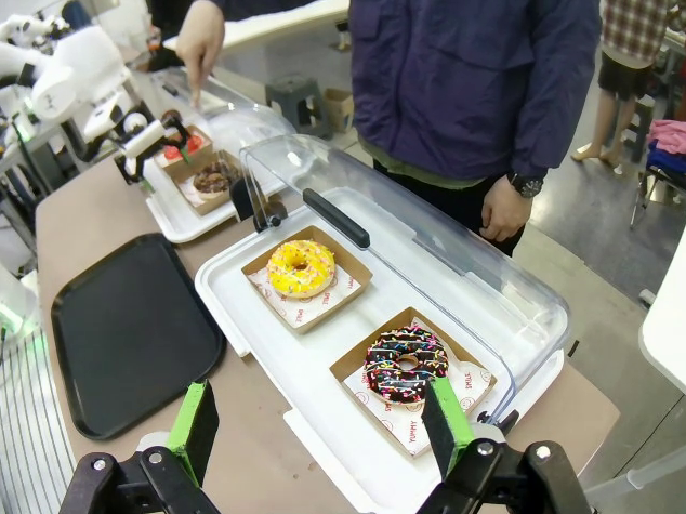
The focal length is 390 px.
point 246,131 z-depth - 55.5 cm
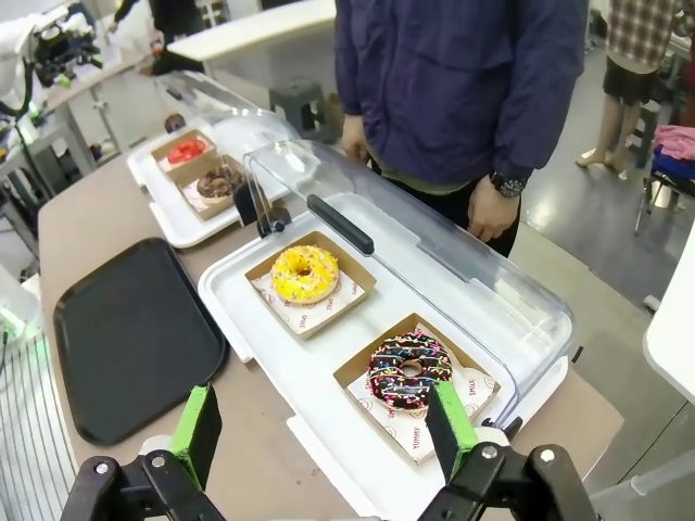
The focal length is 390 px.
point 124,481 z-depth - 9.0 cm
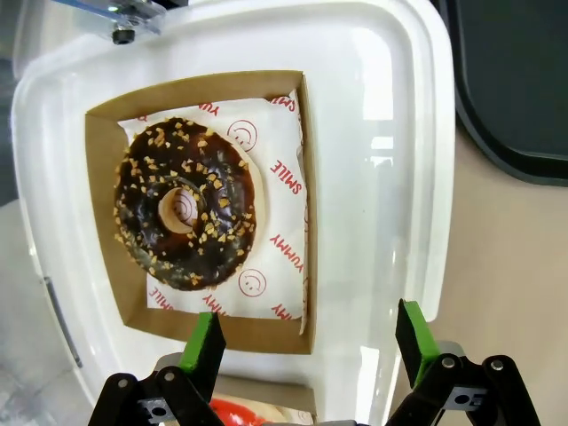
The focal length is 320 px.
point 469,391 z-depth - 8.1 cm
